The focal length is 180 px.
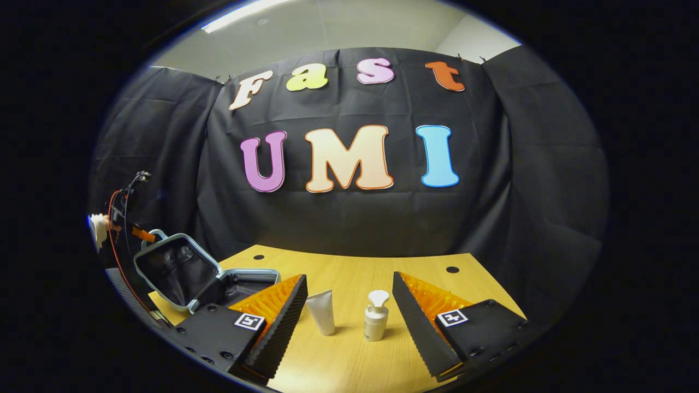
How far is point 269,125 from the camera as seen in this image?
0.782 m

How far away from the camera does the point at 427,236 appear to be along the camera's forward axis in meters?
0.690

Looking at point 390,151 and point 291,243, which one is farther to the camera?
point 291,243

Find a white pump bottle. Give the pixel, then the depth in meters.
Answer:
(376, 316), 0.245 meters

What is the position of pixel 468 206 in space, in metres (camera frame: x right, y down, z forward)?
(0.525, 0.020, 0.640)

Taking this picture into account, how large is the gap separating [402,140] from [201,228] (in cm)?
133.8

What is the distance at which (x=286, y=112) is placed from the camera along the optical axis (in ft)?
2.544

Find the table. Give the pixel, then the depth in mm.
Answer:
[355,267], 663 mm

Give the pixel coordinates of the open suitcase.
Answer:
[180,270]

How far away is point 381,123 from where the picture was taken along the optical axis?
71.5 centimetres

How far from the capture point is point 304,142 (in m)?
0.761

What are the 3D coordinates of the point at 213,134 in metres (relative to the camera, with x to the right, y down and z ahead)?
(-0.934, -0.527, 0.839)

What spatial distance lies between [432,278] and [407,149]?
59.3 centimetres

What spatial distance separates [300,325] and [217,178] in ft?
3.351

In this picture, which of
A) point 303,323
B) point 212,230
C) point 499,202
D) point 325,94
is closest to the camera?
point 303,323

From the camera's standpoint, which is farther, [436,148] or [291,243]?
[291,243]

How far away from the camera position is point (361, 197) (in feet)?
2.381

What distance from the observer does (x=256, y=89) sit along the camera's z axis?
80.9 centimetres

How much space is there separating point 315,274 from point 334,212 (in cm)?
31.0

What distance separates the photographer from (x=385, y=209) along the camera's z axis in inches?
27.99

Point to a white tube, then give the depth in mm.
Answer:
(322, 311), 277 mm
